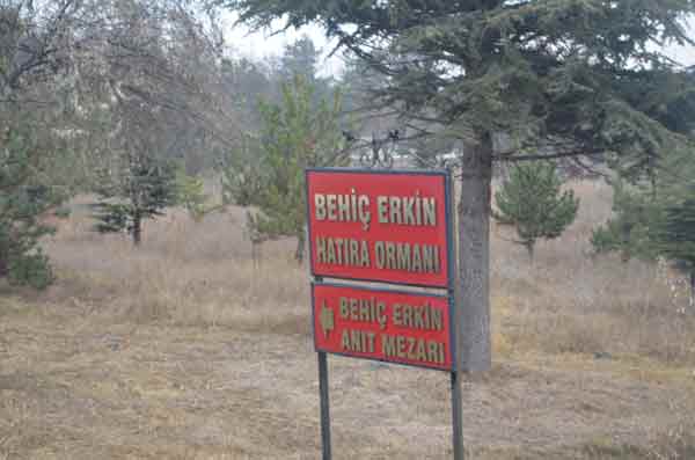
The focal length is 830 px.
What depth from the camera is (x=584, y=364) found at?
10.5 meters

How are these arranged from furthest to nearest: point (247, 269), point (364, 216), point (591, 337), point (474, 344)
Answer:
point (247, 269) → point (591, 337) → point (474, 344) → point (364, 216)

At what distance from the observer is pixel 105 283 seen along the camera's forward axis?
49.4 ft

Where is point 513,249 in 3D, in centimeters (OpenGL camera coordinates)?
(441, -52, -2189)

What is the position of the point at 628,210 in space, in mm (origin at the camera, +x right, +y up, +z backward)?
(5745, 403, -16891)

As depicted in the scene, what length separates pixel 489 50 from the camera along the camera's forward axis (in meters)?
8.66

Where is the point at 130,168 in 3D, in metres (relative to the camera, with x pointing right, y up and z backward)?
(-2.81, 0.79, -10.67)

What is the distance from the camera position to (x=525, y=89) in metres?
8.00

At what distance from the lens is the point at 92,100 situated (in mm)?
8641

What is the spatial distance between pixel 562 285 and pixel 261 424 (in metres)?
9.95

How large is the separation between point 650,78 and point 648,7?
125cm

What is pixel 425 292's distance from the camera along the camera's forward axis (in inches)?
205

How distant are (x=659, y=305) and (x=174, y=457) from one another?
397 inches

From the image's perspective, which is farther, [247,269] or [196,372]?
[247,269]

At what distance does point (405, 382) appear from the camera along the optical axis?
9.25 metres

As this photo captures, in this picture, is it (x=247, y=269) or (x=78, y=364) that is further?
(x=247, y=269)

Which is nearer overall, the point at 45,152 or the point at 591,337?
the point at 45,152

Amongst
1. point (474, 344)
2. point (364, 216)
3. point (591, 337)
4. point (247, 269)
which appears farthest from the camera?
point (247, 269)

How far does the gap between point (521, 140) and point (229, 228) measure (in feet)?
50.2

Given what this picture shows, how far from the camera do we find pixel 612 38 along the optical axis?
320 inches

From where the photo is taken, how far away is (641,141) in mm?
7898

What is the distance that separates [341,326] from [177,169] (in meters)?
14.6

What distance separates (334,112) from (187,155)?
7.19m
